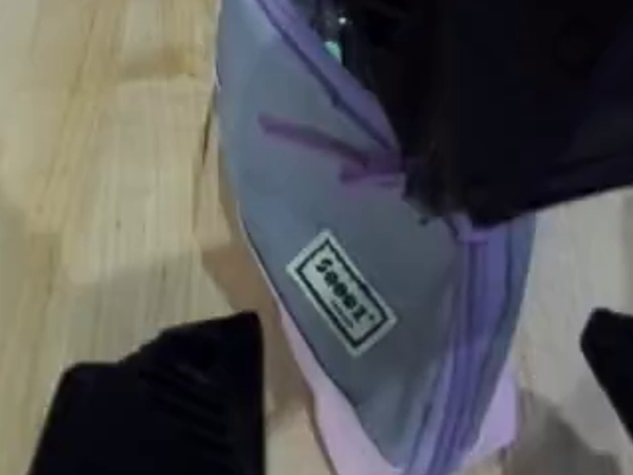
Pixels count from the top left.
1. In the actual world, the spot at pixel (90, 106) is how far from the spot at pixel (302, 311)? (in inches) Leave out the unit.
6.2
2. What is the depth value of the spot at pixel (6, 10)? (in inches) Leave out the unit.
14.2
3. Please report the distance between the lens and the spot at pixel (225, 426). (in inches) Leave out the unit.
5.5
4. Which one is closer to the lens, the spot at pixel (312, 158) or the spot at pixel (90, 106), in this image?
spot at pixel (312, 158)
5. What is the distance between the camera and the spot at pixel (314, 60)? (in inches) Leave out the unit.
8.7
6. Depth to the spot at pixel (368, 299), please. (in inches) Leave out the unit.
9.2
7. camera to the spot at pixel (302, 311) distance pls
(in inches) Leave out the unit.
9.8
